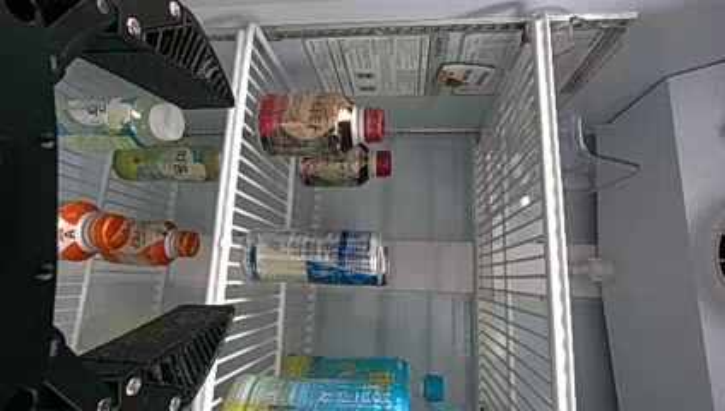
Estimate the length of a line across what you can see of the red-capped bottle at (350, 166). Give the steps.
Real span ≈ 12.3 cm
Endpoints: (301, 166), (390, 166)
Apparent span = 390 - 301 = 89 px
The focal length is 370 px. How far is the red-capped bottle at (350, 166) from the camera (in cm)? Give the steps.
Depth = focal length * real span / apparent span = 370 * 12.3 / 89 = 51.1 cm
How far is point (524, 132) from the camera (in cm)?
41.8
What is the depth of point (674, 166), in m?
0.441
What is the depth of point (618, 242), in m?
0.545
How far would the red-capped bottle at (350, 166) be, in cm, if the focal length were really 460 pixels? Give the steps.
Depth = focal length * real span / apparent span = 460 * 12.3 / 89 = 63.6 cm
